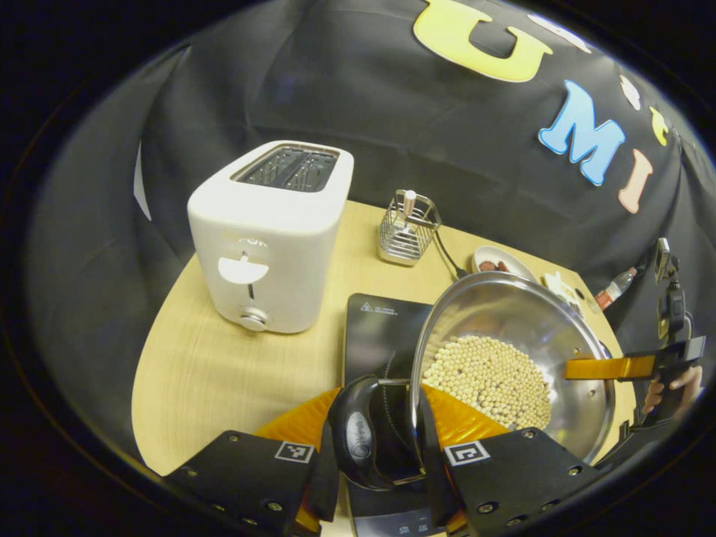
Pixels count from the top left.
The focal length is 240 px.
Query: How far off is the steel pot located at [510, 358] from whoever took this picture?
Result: About 214 mm from the camera.
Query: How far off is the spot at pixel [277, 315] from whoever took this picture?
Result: About 230 mm from the camera.
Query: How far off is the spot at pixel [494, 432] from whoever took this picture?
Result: About 65 mm from the camera.
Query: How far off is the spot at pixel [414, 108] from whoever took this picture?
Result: About 382 mm from the camera.
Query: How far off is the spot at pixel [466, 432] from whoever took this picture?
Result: About 71 mm from the camera.
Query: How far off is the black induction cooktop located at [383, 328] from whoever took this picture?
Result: About 255 mm from the camera.
